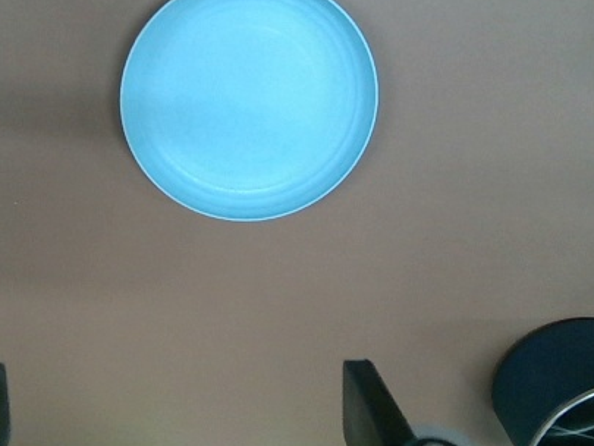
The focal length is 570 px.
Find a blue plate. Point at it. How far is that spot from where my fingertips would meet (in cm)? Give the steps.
Where the fingertips would meet: pixel (177, 368), depth ~ 16.4 cm
Blue plate: pixel (248, 94), depth ~ 45.4 cm
Forward = object depth - fingertip depth = 45.4 - 16.4 = 29.0 cm
Right of the fingertips ~ 3.8 cm
Down from the fingertips ~ -11.4 cm
Total distance = sqrt(forward**2 + right**2 + down**2) = sqrt(29.0**2 + 3.8**2 + (-11.4)**2) = 31.4 cm
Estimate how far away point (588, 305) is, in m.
0.53
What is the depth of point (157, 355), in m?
0.56
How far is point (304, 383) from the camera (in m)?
0.57
